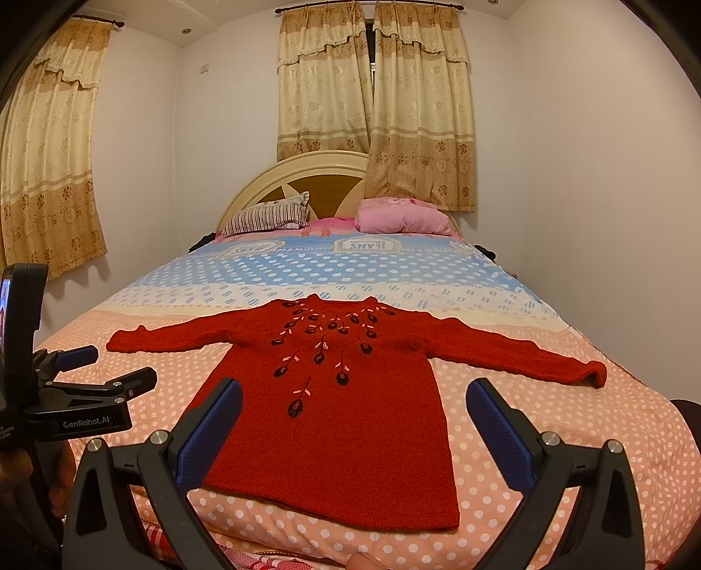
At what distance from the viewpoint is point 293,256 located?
1.043 metres

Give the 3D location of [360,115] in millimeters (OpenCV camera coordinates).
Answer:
(63, -1353, 1594)

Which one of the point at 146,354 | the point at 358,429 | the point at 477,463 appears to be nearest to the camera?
the point at 477,463

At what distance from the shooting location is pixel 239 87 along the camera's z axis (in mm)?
1550

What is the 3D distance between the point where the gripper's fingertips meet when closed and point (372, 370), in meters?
0.279

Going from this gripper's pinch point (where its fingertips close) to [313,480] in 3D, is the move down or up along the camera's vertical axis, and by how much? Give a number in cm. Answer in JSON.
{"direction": "down", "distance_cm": 14.9}

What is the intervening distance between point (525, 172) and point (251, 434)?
2.273 metres

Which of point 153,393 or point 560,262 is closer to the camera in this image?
point 153,393

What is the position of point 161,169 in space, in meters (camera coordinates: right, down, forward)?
(-1.654, -1.157, 1.681)

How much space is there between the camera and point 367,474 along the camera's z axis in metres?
0.239

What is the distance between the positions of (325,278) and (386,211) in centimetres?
83.6

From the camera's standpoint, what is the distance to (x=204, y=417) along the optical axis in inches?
3.14

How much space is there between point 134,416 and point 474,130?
231.0cm

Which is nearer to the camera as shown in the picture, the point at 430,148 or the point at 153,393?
the point at 153,393

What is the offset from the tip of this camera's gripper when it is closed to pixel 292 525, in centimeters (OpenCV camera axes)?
(-6.0, 18.3, 6.2)

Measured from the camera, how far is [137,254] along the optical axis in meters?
1.582

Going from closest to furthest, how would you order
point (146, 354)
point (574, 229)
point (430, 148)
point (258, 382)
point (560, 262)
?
point (258, 382), point (146, 354), point (574, 229), point (560, 262), point (430, 148)

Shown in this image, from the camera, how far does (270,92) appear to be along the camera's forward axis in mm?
1571

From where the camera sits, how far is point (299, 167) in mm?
1782

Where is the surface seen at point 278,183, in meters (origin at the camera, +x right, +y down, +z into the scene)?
(-0.559, -0.903, 1.842)

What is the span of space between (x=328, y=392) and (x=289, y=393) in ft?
0.183

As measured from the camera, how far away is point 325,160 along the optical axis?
68.58 inches

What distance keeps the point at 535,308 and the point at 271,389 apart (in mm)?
667

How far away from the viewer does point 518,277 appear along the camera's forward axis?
1907mm

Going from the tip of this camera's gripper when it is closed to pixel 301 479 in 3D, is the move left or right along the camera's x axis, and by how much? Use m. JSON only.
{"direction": "left", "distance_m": 0.054}

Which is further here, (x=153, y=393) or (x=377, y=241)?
(x=377, y=241)
